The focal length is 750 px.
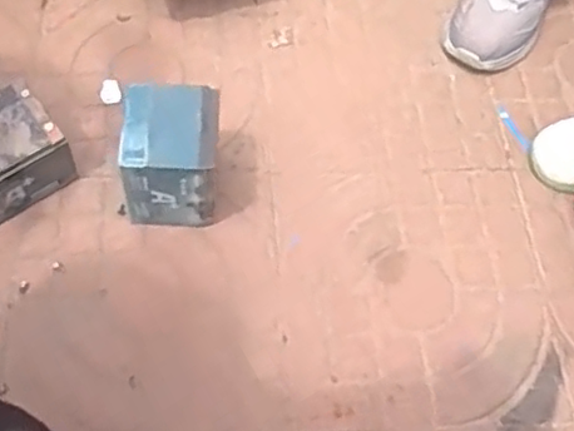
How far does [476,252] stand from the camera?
0.901 metres

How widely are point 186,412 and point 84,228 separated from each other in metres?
0.237

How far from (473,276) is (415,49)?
31.7 cm

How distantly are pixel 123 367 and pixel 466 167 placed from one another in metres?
0.477

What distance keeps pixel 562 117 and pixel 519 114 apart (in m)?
0.056

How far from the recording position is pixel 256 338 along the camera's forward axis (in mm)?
833

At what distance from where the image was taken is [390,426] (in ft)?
2.639

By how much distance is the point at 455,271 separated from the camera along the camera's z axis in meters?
0.891

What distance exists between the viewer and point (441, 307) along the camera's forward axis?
86.9cm

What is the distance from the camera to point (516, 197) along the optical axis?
3.076 ft

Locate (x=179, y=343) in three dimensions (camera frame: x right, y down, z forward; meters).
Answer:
(-0.117, 0.137, 0.822)

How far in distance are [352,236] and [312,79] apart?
0.221 m

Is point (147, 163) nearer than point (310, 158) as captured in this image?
Yes

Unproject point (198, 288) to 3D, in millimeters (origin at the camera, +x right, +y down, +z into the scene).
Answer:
(-101, 81, 852)

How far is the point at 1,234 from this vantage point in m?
0.846

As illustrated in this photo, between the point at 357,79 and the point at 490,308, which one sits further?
the point at 357,79

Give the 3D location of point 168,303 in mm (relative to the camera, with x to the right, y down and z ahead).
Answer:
(-133, 97, 839)

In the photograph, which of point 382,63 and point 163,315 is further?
point 382,63

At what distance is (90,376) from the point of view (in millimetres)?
794

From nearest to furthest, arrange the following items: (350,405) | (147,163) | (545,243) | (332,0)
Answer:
1. (147,163)
2. (350,405)
3. (545,243)
4. (332,0)

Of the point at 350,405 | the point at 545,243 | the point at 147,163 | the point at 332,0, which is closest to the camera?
the point at 147,163

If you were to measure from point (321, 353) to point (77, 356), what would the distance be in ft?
0.856

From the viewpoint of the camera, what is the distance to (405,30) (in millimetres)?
1023
